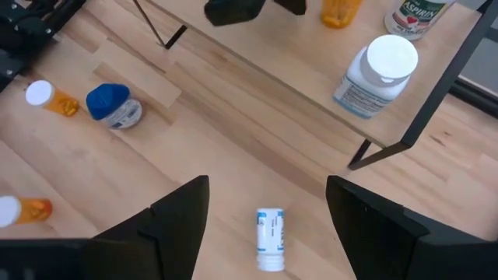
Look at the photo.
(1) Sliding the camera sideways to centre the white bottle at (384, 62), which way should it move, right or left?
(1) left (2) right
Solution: 2
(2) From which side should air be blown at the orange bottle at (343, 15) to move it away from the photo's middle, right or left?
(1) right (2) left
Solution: 2
